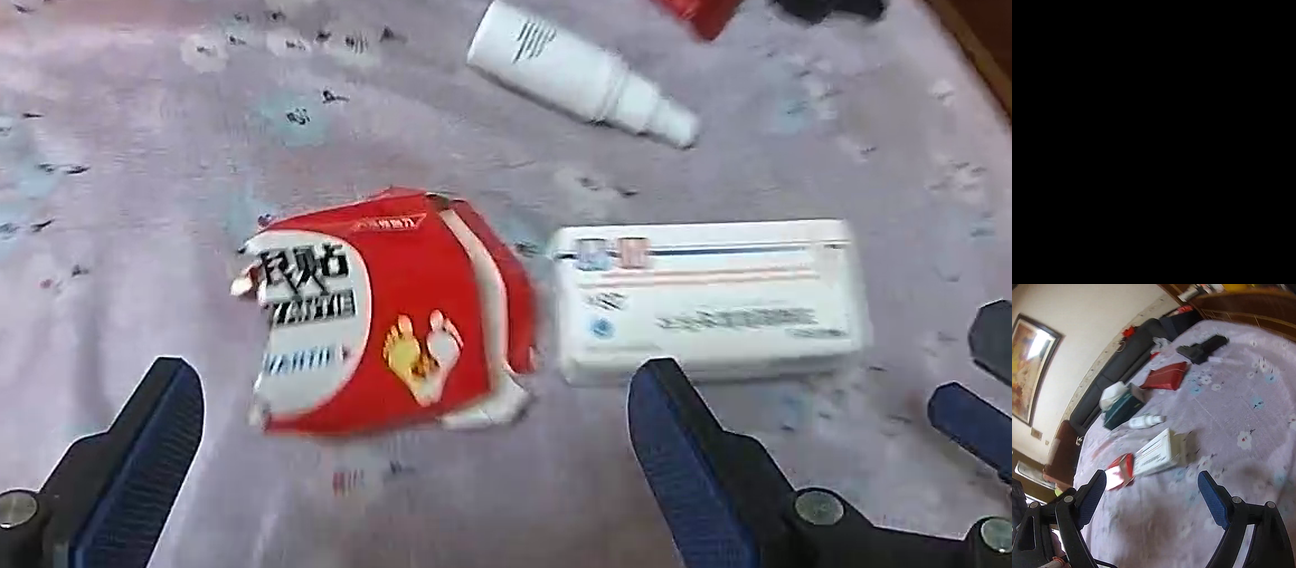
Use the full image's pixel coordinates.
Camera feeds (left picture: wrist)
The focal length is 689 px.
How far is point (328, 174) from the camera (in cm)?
24.0
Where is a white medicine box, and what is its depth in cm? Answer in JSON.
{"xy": [714, 298], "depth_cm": 21.3}
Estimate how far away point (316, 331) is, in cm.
17.5
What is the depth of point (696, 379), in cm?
22.2
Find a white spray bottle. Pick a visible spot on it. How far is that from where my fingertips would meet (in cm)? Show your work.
Where the fingertips would meet: pixel (417, 364), depth ≈ 13.1 cm
White spray bottle: pixel (580, 74), depth ≈ 26.5 cm
Ahead = object depth - fingertip depth = 26.5 - 13.1 = 13.4 cm
Right of the fingertips ≈ 6.4 cm
Down from the fingertips ≈ -7.9 cm
Distance = sqrt(ahead^2 + right^2 + down^2) = sqrt(13.4^2 + 6.4^2 + (-7.9)^2) = 16.8 cm
